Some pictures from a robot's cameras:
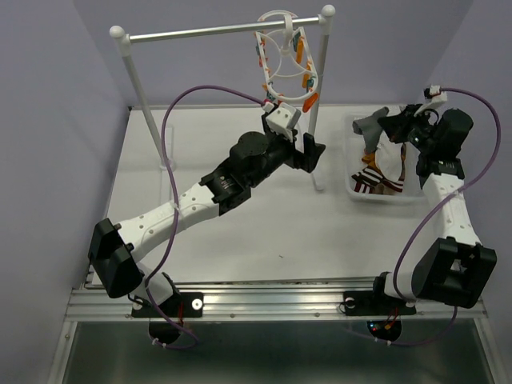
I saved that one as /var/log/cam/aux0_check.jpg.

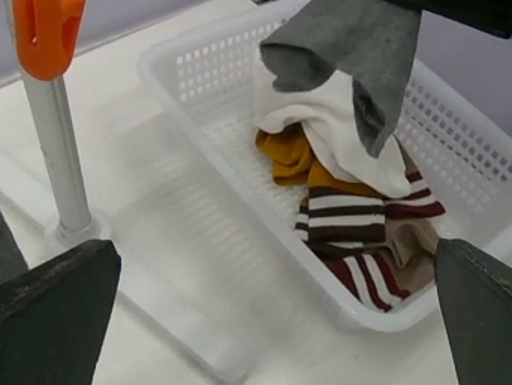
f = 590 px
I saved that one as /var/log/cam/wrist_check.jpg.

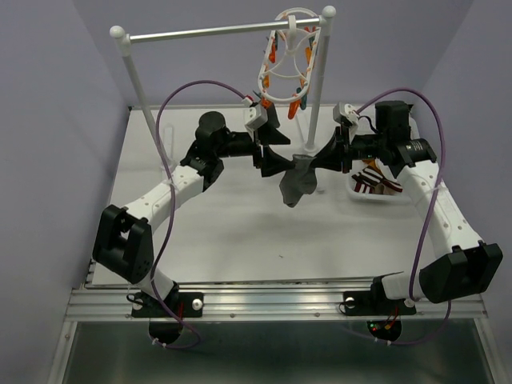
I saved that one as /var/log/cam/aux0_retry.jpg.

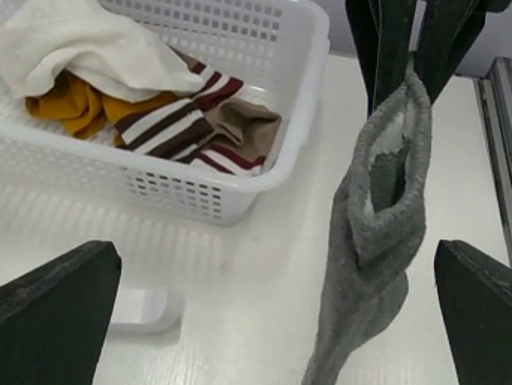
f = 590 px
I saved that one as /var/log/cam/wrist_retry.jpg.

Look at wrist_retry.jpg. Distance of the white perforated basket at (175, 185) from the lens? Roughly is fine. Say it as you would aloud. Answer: Forty-six centimetres.
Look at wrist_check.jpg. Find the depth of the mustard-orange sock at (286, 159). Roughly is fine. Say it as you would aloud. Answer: Sixty centimetres.
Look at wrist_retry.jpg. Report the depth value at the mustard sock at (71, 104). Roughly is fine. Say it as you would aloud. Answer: Fifty-six centimetres.
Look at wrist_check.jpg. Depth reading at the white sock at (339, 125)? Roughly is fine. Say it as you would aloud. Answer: Fifty-seven centimetres.
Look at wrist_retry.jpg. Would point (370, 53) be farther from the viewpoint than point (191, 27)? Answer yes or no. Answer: No.
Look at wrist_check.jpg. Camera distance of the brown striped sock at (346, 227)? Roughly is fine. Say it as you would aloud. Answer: Fifty-six centimetres.
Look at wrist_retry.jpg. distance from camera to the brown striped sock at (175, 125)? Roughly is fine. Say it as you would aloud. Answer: Fifty-five centimetres.
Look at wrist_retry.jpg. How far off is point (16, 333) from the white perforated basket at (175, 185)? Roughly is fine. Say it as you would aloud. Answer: Thirty-six centimetres.
